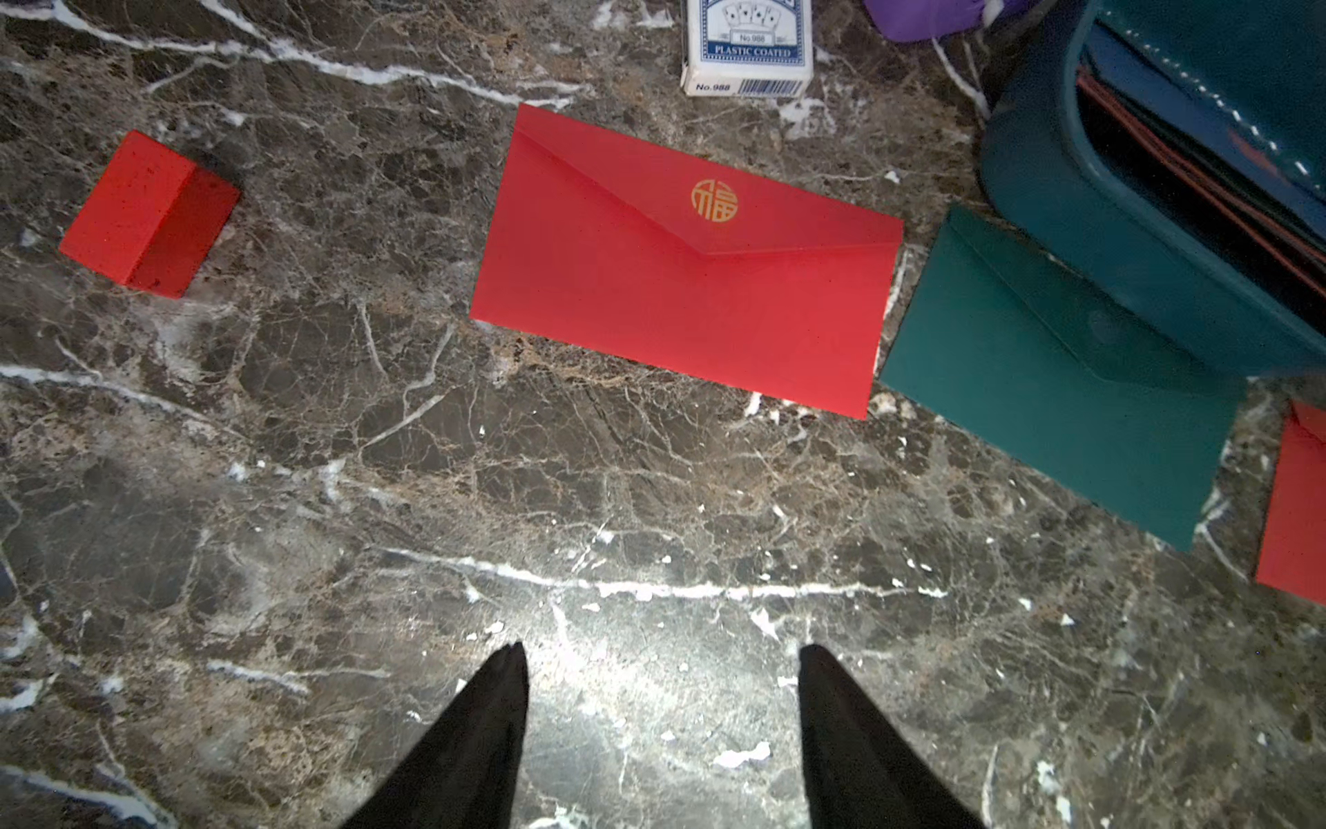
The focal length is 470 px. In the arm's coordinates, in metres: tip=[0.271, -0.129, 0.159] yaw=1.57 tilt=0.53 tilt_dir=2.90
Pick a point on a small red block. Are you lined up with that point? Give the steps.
Small red block: pixel (154, 214)
Where the gripper would land: (611, 520)
Offset right in the image ≈ -0.197 m
Offset up in the image ≈ 0.132 m
Image right, in the arm's axes = (cos(yaw), sin(yaw)) = (cos(1.57), sin(1.57)) = (0.001, 1.000)
Image up, in the arm's axes = (-sin(yaw), cos(yaw)) = (-1.000, 0.001)
Move = offset right * image right + offset up * image up = -0.197 * (0.001, 1.000) + 0.132 * (-1.000, 0.001) = (-0.132, -0.197) m
New position = tip + move = (0.271, -0.129) + (-0.132, -0.197) = (0.139, -0.326) m
Length of the move = sqrt((-0.132)^2 + (-0.197)^2) = 0.237 m
Lined up (within 0.02 m)? 0.237 >= 0.02, so no
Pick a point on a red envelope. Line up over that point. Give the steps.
Red envelope: pixel (656, 257)
Where the gripper would land: (611, 520)
Offset right in the image ≈ 0.025 m
Offset up in the image ≈ 0.131 m
Image right, in the arm's axes = (cos(yaw), sin(yaw)) = (cos(1.57), sin(1.57)) = (0.001, 1.000)
Image up, in the arm's axes = (-sin(yaw), cos(yaw)) = (-1.000, 0.001)
Move = offset right * image right + offset up * image up = 0.025 * (0.001, 1.000) + 0.131 * (-1.000, 0.001) = (-0.131, 0.025) m
New position = tip + move = (0.271, -0.129) + (-0.131, 0.025) = (0.140, -0.104) m
Length of the move = sqrt((-0.131)^2 + 0.025^2) = 0.133 m
Lined up already (within 0.02 m)? 0.133 >= 0.02, so no
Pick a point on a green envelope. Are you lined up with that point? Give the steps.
Green envelope: pixel (1019, 352)
Where the gripper would land: (611, 520)
Offset right in the image ≈ 0.239 m
Offset up in the image ≈ 0.085 m
Image right, in the arm's axes = (cos(yaw), sin(yaw)) = (cos(1.57), sin(1.57)) = (0.001, 1.000)
Image up, in the arm's axes = (-sin(yaw), cos(yaw)) = (-1.000, 0.001)
Move = offset right * image right + offset up * image up = 0.239 * (0.001, 1.000) + 0.085 * (-1.000, 0.001) = (-0.085, 0.239) m
New position = tip + move = (0.271, -0.129) + (-0.085, 0.239) = (0.186, 0.110) m
Length of the move = sqrt((-0.085)^2 + 0.239^2) = 0.254 m
Lined up (within 0.02 m)? 0.254 >= 0.02, so no
